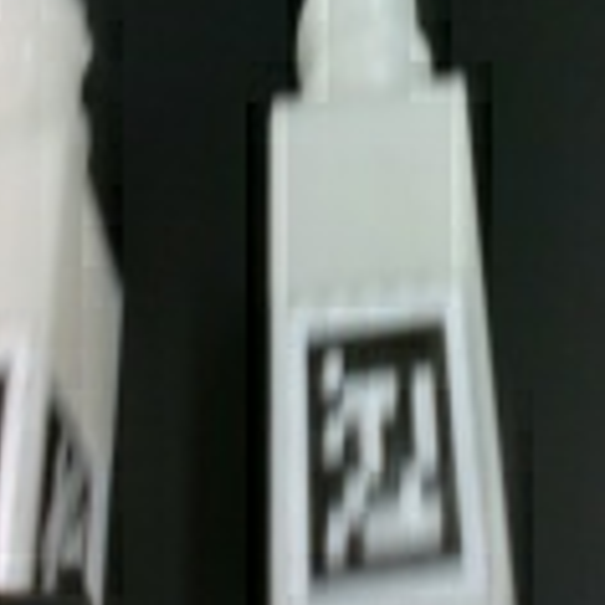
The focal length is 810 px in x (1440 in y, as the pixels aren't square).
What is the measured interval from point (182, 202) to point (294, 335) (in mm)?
51

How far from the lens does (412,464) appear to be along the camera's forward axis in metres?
0.10

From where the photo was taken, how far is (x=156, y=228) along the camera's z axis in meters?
0.15

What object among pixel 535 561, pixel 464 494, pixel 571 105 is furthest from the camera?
pixel 571 105

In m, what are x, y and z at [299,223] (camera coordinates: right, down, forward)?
(0.000, -0.007, 0.119)

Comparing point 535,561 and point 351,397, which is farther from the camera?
point 535,561

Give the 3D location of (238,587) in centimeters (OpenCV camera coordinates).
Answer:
(-1.0, 2.6, 13.4)

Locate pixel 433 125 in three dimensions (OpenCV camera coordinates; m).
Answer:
(0.020, -0.015, 0.121)

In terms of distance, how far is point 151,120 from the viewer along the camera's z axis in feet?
0.53

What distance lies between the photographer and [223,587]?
13.5 cm

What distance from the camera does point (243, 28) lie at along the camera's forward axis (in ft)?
0.55

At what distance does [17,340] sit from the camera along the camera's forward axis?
11.6cm

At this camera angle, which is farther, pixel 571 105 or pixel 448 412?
pixel 571 105

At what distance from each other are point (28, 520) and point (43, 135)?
0.03 meters

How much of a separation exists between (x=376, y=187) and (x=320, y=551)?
1.30 inches

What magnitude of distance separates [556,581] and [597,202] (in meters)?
0.04

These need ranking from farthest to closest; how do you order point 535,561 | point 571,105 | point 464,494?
1. point 571,105
2. point 535,561
3. point 464,494

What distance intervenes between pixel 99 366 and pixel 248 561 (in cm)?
3.1

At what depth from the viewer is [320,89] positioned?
0.440 feet

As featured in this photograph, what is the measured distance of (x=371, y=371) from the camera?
4.31 inches

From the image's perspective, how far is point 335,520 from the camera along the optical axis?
10.4cm

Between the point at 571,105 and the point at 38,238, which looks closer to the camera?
the point at 38,238

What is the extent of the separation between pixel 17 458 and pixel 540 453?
0.266 ft
